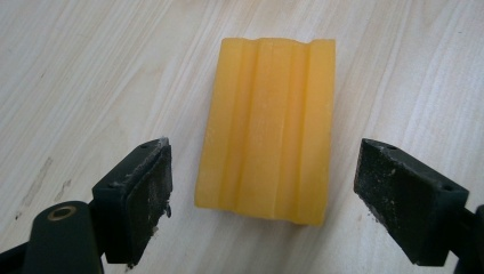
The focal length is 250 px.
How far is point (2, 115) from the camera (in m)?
0.21
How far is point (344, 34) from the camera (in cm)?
17.8
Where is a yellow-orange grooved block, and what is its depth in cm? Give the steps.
Position in the image: (264, 170)
Edge pixels: (259, 216), (271, 39)
Apparent span = sqrt((271 - 259)^2 + (216 - 39)^2) = 177 px
Physical span ≈ 10.1 cm
Depth = focal length * physical span / apparent span = 250 * 10.1 / 177 = 14.3 cm
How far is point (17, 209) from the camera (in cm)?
19.0
